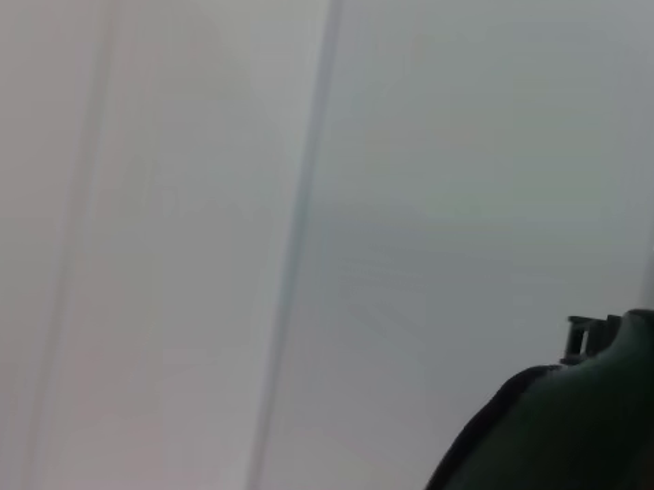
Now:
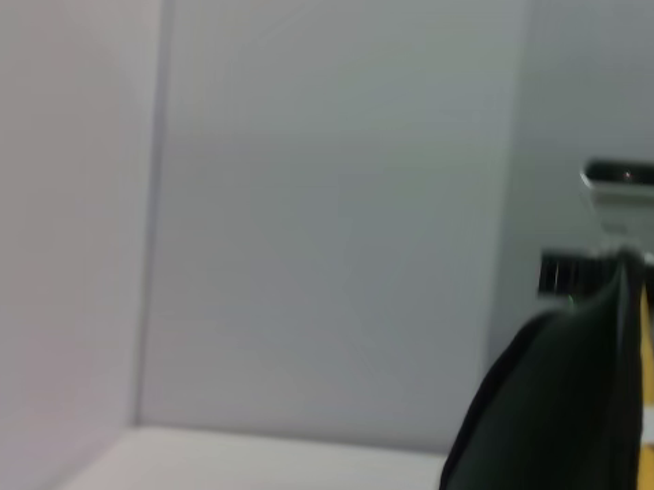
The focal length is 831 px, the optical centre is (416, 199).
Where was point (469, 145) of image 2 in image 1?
[588, 230]
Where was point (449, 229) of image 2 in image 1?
[563, 315]
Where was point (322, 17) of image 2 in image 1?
[446, 95]
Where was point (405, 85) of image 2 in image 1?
[525, 165]
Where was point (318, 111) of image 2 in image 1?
[436, 187]
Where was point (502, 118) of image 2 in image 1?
[624, 204]
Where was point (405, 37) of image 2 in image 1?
[528, 118]
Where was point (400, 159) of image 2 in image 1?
[515, 240]
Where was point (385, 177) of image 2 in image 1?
[499, 257]
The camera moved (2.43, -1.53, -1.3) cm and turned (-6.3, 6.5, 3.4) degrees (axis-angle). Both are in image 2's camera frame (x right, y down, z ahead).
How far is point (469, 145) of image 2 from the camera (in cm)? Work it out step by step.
Match in image 1: (588, 230)
Lens distortion: small
Without the rotation = (588, 230) rotated by (6.3, -6.5, -3.4) degrees = (491, 131)
Shift in x = 491 − 469 = 22 px
Pixels from centre = 491 − 416 = 75 px
Depth = (focal length × move right − pixels from centre × move ahead) ÷ shift = (831 × 2.43 − 75 × (-1.3)) ÷ 22 = (2019.33 − (-97.5)) ÷ 22 = 2116.83 ÷ 22 = 96.2 cm
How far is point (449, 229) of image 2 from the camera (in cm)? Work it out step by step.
Match in image 1: (563, 315)
Lens distortion: small
Without the rotation = (563, 315) rotated by (6.3, -6.5, -3.4) degrees = (470, 216)
Shift in x = 470 − 449 = 21 px
Pixels from centre = 470 − 416 = 54 px
Depth = (focal length × move right − pixels from centre × move ahead) ÷ shift = (831 × 2.43 − 54 × (-1.3)) ÷ 21 = (2019.33 − (-70.2)) ÷ 21 = 2089.53 ÷ 21 = 99.5 cm
